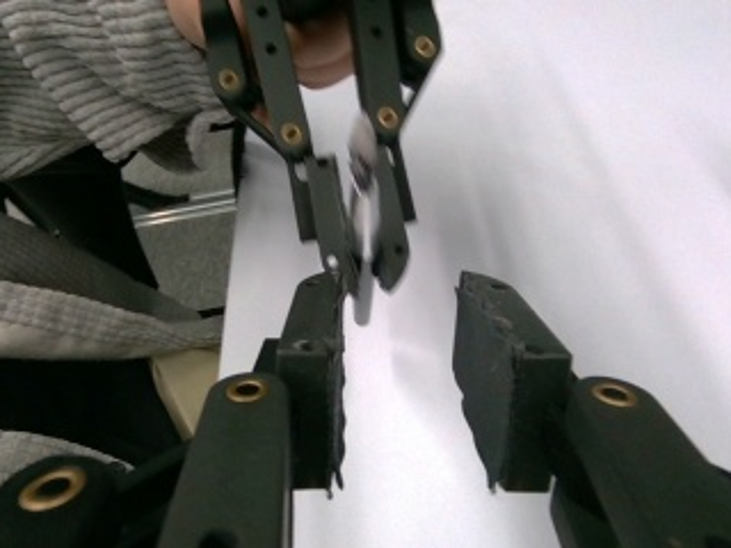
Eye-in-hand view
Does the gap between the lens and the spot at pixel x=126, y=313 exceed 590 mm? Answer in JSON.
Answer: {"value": false}
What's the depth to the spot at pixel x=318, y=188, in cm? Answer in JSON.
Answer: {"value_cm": 14.7}
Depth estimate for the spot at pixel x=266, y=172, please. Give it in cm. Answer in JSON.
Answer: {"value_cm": 34.0}
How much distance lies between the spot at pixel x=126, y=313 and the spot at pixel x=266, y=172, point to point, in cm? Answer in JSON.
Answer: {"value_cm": 12.9}
